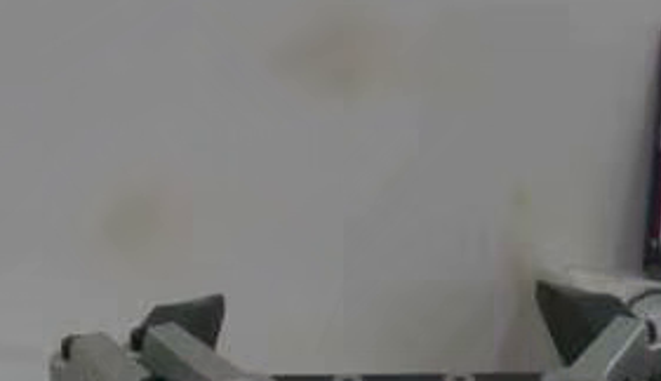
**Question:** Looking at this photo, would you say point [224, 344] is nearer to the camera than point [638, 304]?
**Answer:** no

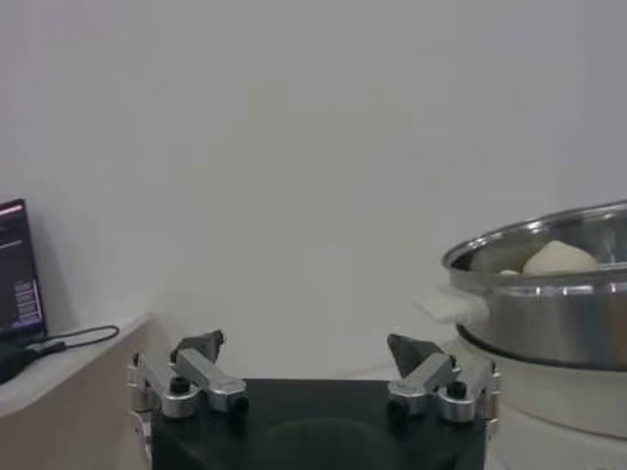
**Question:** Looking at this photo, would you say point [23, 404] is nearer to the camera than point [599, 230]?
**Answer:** yes

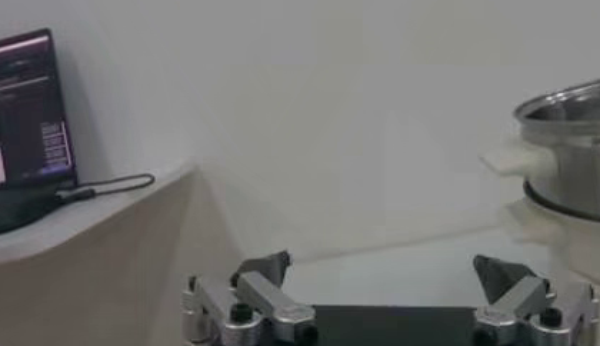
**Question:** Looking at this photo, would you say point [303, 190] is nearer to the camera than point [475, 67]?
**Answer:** no

